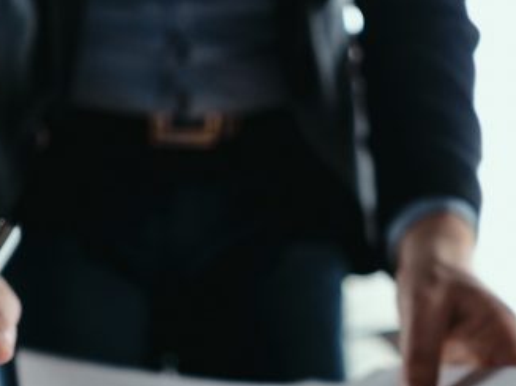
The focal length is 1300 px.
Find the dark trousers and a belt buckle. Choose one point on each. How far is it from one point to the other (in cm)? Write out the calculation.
Dark trousers: pixel (183, 254), depth ≈ 118.7 cm
Belt buckle: pixel (188, 131), depth ≈ 117.4 cm
Difference in the image plane ≈ 11.0 cm
Depth difference = 118.7 - 117.4 = 1.3 cm
Total distance = √(difference in the image plane² + depth difference²) = √(11.0² + 1.3²) = 11.1 cm
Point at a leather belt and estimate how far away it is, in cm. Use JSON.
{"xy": [144, 129], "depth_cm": 117.7}
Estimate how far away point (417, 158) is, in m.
1.075
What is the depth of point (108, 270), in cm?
118.9
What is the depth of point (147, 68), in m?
1.159
